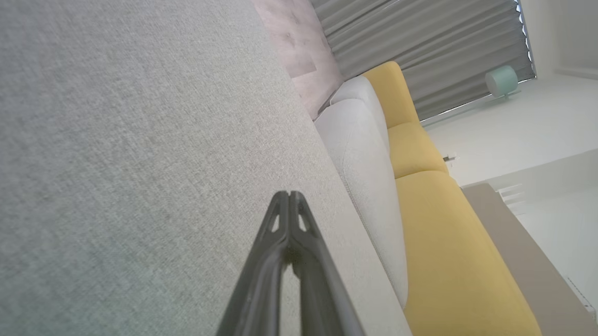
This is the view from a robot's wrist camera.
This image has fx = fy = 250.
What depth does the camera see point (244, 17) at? 314 millimeters.
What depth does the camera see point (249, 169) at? 200 millimeters.
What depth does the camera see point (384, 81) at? 2684 millimeters.
